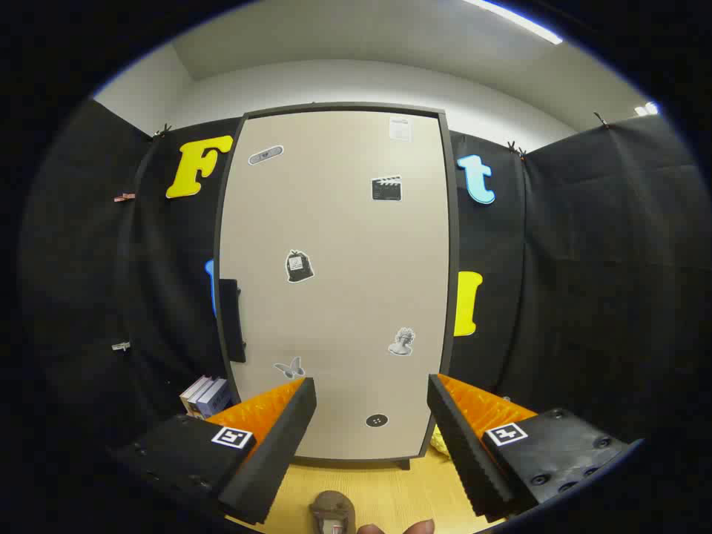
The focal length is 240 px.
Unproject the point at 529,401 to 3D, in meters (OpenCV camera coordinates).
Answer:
(0.761, 0.680, 0.707)

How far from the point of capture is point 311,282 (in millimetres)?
372

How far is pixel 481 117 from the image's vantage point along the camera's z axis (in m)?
0.961

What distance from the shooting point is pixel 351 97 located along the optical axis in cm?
90.9

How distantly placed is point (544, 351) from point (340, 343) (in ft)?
3.018

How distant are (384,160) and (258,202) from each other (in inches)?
8.85

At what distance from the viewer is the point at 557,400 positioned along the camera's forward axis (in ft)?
1.839

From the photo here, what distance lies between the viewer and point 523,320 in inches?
34.92

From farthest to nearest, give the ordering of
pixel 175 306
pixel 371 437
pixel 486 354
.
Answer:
pixel 486 354
pixel 175 306
pixel 371 437

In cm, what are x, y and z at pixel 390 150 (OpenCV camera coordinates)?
(5.6, -23.0, 37.3)

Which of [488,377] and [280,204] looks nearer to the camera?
[280,204]

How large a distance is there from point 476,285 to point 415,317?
2.275ft

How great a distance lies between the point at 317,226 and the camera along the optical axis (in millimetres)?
372

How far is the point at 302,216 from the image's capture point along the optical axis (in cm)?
37.2

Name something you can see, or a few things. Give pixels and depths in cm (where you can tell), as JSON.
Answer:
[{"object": "pale butterfly", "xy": [290, 371], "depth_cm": 37.2}, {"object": "small brownish-grey shoe", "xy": [332, 512]}, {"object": "grey bust", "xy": [402, 341], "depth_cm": 37.3}, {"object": "dark rectangular handle", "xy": [231, 319], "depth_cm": 37.0}, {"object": "light wooden floor", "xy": [396, 497]}]

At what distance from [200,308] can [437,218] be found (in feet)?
2.750

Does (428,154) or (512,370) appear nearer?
(428,154)

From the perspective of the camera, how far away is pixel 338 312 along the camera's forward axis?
373 millimetres
